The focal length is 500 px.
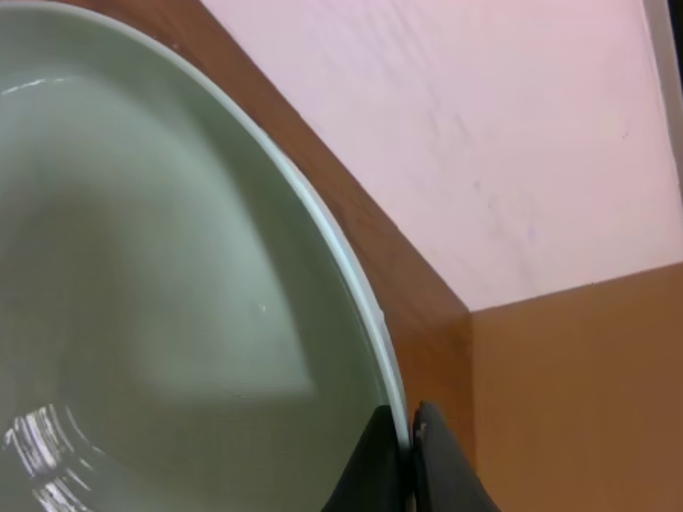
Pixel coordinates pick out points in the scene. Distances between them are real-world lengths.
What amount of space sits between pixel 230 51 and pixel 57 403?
42.9 cm

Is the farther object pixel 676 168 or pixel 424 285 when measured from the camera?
pixel 424 285

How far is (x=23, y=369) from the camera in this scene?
157 mm

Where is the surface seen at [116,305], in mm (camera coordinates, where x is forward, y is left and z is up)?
(139, 60, -13)

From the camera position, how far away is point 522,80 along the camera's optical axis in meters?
0.511

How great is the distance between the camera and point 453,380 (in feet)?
2.406

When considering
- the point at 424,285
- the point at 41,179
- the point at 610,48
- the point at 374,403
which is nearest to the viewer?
the point at 374,403

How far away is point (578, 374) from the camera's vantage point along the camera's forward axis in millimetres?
708

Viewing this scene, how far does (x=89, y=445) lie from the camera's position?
153 mm

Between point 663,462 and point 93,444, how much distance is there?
0.673 m

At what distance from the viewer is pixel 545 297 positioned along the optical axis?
816 millimetres

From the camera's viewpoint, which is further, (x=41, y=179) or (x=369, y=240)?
(x=369, y=240)

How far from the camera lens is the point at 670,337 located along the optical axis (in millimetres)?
655

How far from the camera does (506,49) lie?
0.484m

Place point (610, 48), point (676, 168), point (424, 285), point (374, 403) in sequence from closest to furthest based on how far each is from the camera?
1. point (374, 403)
2. point (610, 48)
3. point (676, 168)
4. point (424, 285)

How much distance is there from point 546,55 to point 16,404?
513 mm

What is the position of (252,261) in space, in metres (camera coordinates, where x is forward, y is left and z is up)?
(0.119, 0.020, -0.001)

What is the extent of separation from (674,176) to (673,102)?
0.122m

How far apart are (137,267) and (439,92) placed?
0.467 m

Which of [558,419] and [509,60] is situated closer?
[509,60]

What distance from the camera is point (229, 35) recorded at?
50.9 cm

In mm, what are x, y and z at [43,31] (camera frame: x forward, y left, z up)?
(119, 67, 51)

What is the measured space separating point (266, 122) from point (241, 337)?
42.9 cm
